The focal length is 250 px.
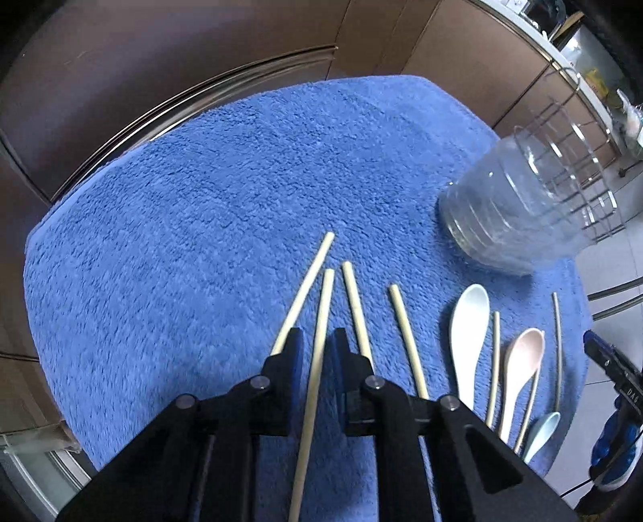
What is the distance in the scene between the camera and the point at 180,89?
204mm

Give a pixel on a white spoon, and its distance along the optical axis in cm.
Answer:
[468, 325], 13.8 cm

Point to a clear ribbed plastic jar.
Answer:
(518, 209)

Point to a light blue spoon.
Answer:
(542, 433)

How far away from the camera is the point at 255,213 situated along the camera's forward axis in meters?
0.137

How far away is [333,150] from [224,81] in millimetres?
232

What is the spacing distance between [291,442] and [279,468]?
0.058 ft

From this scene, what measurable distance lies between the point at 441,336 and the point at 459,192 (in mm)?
104

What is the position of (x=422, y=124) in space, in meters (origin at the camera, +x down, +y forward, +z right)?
(-0.160, 0.219, 0.115)

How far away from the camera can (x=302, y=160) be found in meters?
0.158

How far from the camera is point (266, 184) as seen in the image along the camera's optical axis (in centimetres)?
14.5

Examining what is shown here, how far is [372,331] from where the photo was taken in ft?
0.432

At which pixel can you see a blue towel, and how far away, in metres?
(200,200), 0.131 metres

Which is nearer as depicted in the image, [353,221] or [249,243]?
[249,243]

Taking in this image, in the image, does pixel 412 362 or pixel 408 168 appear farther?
pixel 408 168

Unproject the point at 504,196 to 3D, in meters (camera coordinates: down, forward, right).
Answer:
(-0.045, 0.113, 0.114)

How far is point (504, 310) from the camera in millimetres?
164

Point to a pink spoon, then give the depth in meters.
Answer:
[520, 361], 0.137 meters

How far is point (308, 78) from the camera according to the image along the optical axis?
1.277ft

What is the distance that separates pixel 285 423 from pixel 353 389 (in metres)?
0.027

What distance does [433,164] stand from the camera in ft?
0.645

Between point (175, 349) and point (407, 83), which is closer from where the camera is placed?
point (175, 349)

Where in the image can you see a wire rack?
(579, 160)
